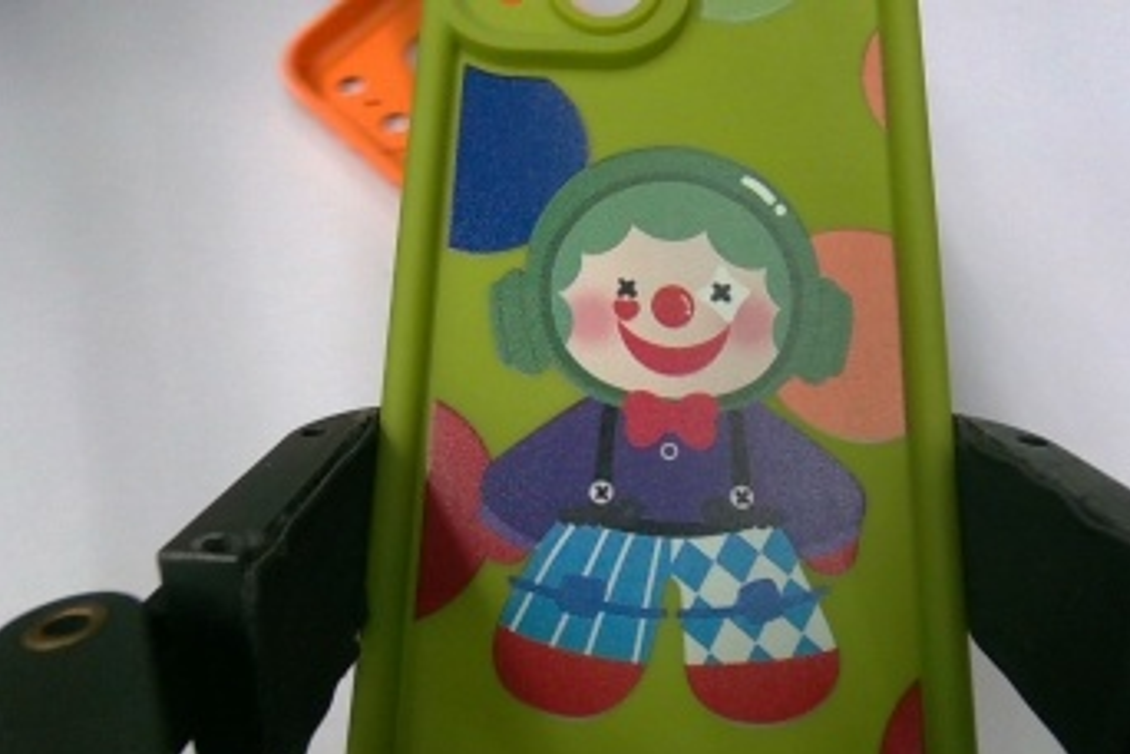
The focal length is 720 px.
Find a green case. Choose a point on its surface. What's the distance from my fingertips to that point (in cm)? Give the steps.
Where the fingertips would meet: at (644, 438), depth ≈ 11.2 cm
Green case: at (665, 411), depth ≈ 8.2 cm
Forward = object depth − fingertip depth = 8.2 − 11.2 = -3.0 cm
Right of the fingertips ≈ 0.0 cm
Down from the fingertips ≈ -0.5 cm
Distance = √(forward² + right² + down²) = √((-3.0)² + 0.0² + (-0.5)²) = 3.0 cm
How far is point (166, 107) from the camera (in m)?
0.218
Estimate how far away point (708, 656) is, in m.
0.076
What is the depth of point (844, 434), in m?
0.082
